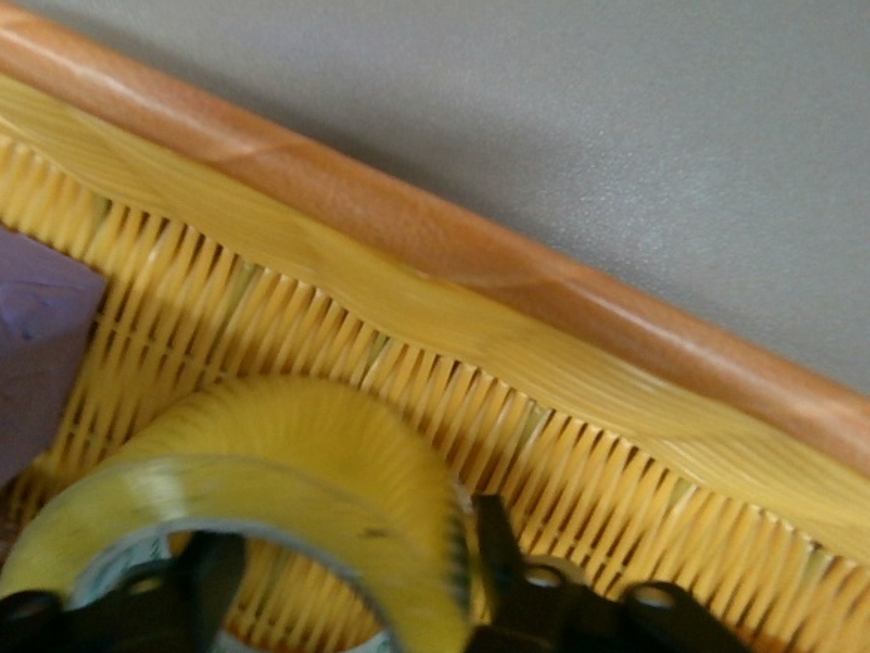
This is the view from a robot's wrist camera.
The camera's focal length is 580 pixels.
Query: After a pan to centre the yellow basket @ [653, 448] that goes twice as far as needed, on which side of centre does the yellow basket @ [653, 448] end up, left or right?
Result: Left.
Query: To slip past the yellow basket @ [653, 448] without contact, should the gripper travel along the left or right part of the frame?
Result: Left.
